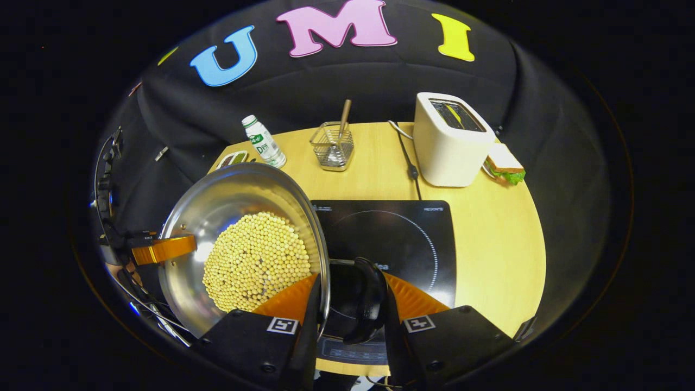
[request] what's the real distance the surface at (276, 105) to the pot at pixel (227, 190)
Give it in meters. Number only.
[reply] 0.578
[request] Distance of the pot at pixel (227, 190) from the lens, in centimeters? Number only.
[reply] 20.3
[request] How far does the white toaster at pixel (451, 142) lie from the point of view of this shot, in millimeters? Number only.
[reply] 239
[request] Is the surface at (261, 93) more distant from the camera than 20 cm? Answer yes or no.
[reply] Yes
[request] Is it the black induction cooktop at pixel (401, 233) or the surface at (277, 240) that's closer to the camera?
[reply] surface at (277, 240)
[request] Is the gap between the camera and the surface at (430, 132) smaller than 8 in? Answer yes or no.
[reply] No
